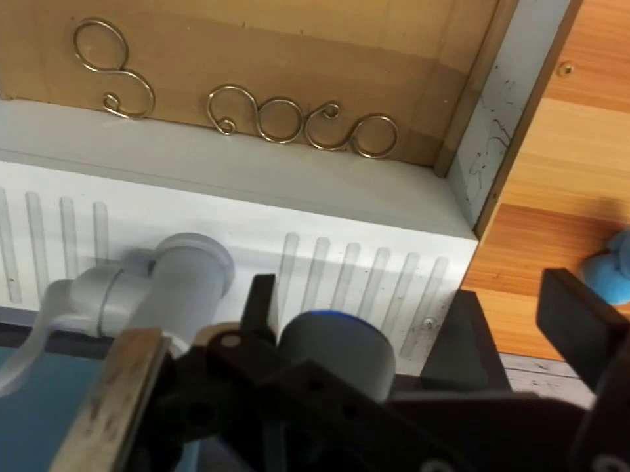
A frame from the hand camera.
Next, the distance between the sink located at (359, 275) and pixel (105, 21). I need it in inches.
My estimate is 9.4 in.
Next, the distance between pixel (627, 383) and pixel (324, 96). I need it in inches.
My estimate is 11.7 in.
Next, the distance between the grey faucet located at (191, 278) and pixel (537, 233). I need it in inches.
My estimate is 8.0 in.
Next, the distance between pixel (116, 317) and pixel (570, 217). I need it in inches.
My estimate is 10.2 in.
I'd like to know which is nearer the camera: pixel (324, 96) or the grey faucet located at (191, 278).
Looks like the grey faucet located at (191, 278).
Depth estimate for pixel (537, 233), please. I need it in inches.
Looks like 11.2 in.
